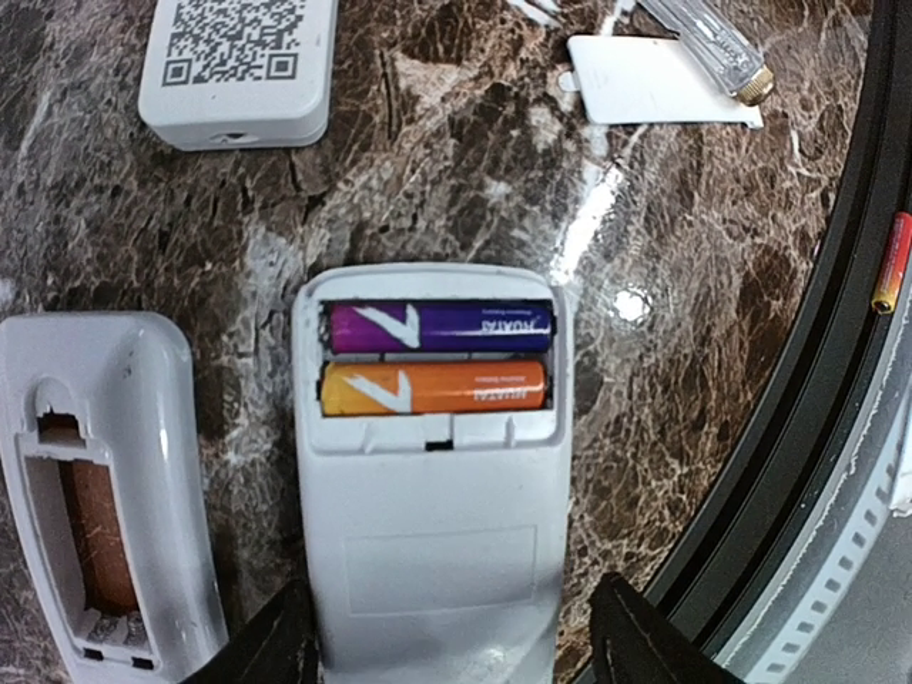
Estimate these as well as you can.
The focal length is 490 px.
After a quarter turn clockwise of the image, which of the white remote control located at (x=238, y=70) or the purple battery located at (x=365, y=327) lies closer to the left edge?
the purple battery

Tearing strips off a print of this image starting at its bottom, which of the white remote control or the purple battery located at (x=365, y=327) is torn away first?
the purple battery

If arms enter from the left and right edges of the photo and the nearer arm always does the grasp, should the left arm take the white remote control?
yes

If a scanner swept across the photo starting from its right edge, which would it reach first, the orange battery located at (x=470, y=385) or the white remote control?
the orange battery

